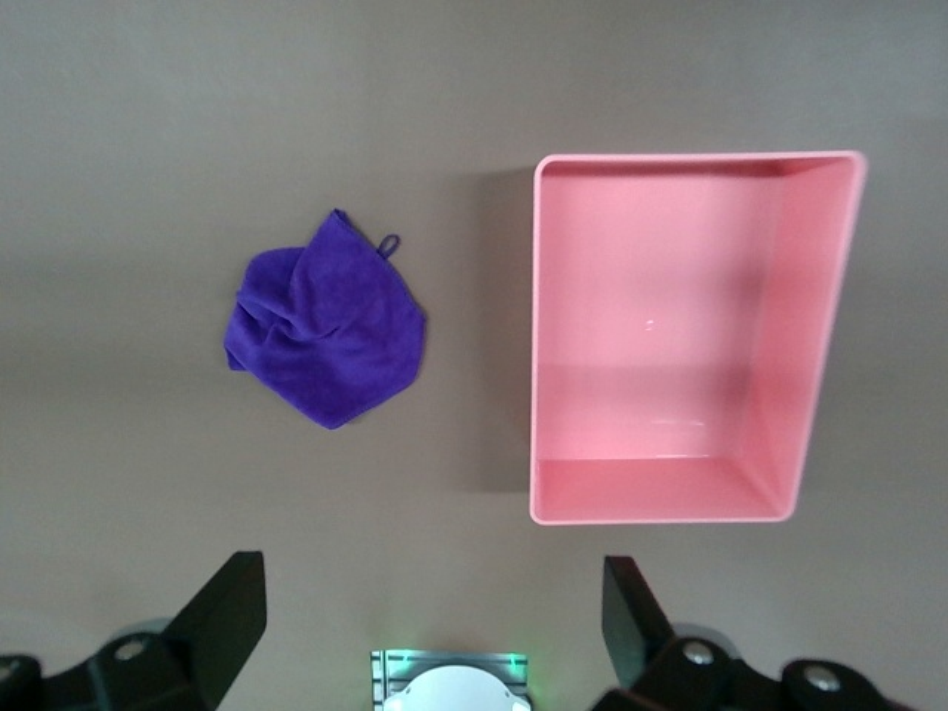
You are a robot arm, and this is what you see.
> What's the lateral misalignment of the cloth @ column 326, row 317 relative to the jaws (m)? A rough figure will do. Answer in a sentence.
The side-to-side move that centers the gripper on the cloth @ column 326, row 317 is 0.13 m left.
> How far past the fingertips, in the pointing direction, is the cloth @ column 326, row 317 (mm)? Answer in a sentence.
Ignoring sideways offset, the cloth @ column 326, row 317 is ahead of the fingertips along the gripper's pointing direction by 388 mm.
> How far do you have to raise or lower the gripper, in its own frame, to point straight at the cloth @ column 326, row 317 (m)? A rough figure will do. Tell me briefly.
Shift 0.05 m up.
